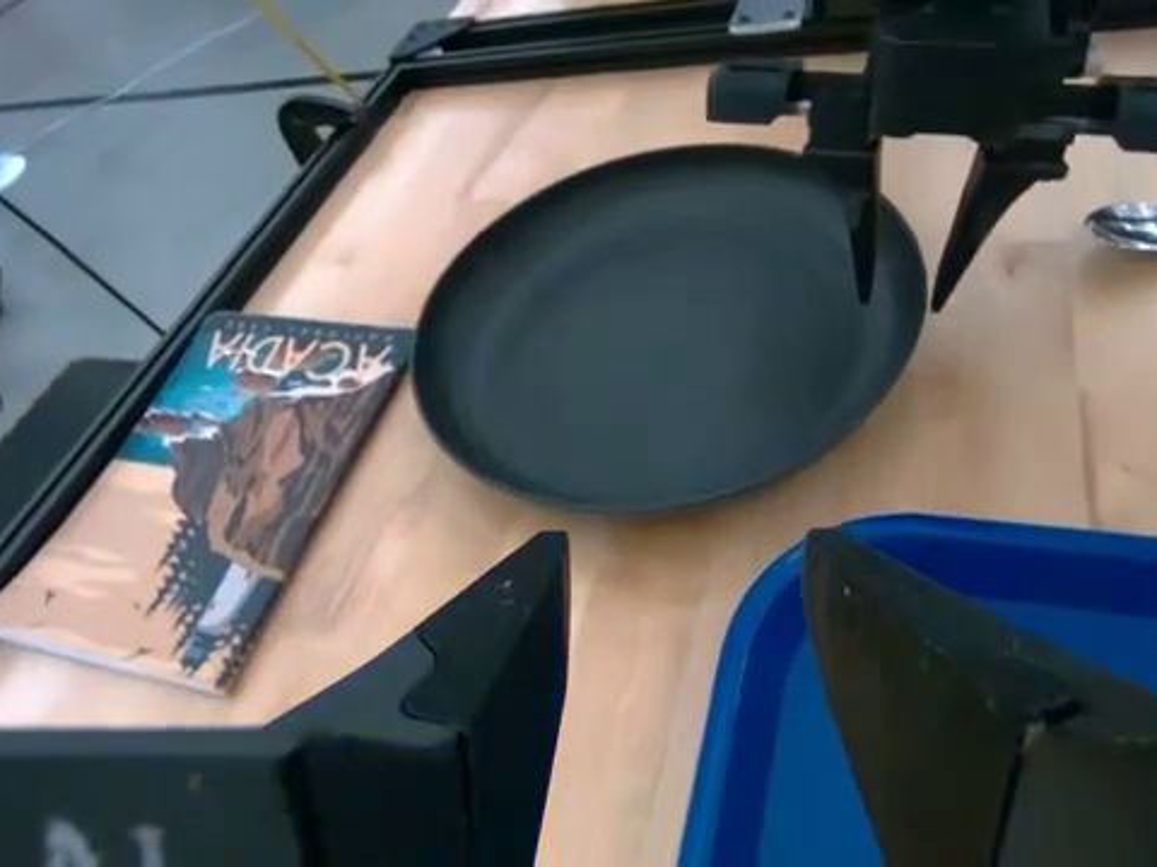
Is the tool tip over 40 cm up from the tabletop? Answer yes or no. no
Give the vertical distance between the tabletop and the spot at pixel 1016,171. 9.1 cm
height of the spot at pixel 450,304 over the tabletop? 2.7 cm
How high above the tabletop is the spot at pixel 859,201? 8.0 cm
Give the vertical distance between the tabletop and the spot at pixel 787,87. 11.9 cm
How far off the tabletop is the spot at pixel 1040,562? 1.6 cm
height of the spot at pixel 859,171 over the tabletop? 9.2 cm
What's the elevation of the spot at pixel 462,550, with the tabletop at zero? 0.0 cm
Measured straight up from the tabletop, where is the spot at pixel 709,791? 2.0 cm
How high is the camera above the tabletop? 28.9 cm
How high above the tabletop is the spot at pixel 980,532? 2.2 cm
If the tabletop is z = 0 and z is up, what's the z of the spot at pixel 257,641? 0.0 cm
